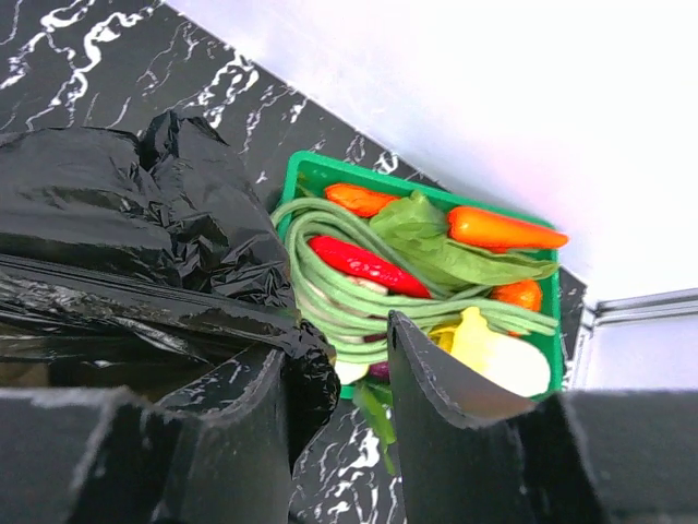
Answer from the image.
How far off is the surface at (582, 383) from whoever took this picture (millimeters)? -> 631 millimeters
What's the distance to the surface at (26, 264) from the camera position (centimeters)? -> 10.2 centimeters
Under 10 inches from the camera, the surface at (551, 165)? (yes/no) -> no
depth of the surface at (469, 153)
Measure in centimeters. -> 52.3 centimeters
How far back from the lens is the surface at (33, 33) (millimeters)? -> 433 millimeters
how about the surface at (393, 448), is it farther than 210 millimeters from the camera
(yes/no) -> yes
